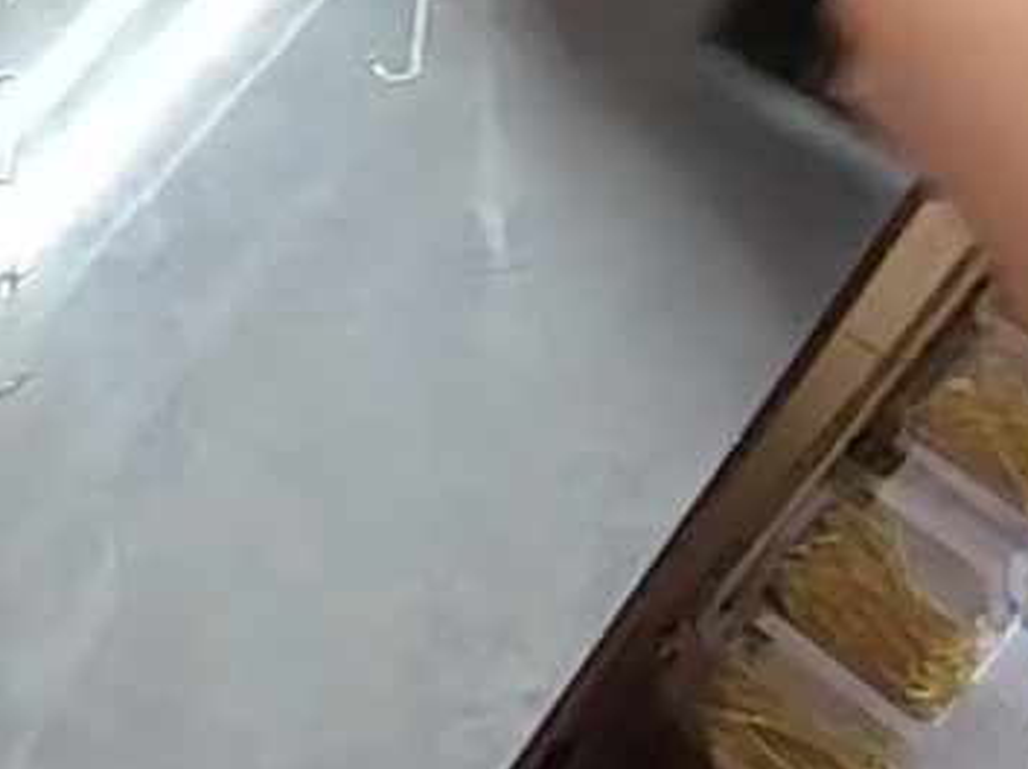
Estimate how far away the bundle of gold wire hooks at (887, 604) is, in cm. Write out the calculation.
Opposite edges: (799, 533), (979, 671)
Physical size ≈ 8.2 cm
Apparent size = sqrt((979 - 799)^2 + (671 - 533)^2) = 227 px
Focal length ≈ 1720 px
Distance = focal length * physical size / apparent size = 1720 * 8.2 / 227 = 62.1 cm
